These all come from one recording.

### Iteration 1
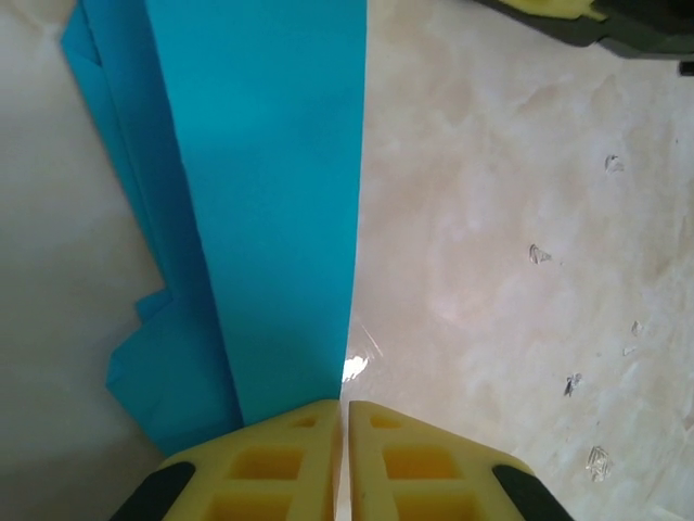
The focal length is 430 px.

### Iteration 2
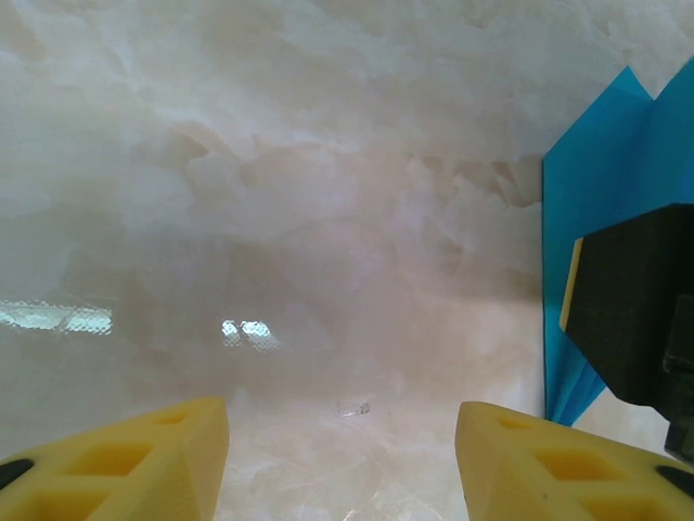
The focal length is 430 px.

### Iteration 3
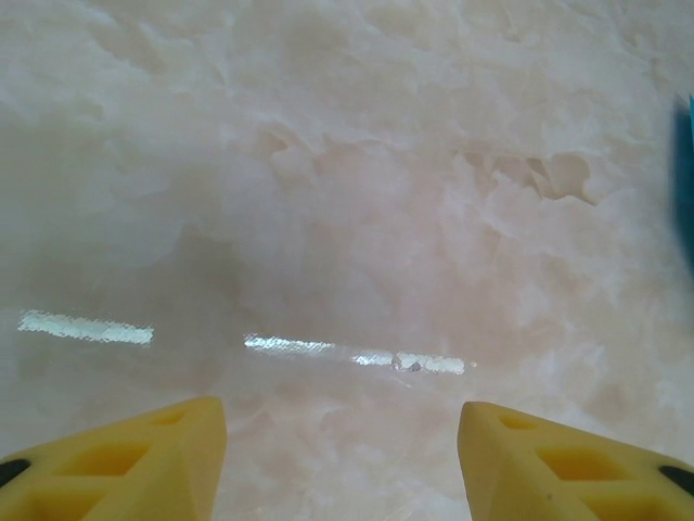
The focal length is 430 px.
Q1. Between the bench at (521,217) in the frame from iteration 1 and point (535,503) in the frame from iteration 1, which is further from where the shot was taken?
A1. bench at (521,217) in the frame from iteration 1

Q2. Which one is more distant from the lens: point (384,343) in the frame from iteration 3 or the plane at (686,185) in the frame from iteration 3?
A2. plane at (686,185) in the frame from iteration 3

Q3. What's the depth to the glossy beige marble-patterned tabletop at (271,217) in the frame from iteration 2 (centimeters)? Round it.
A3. 15

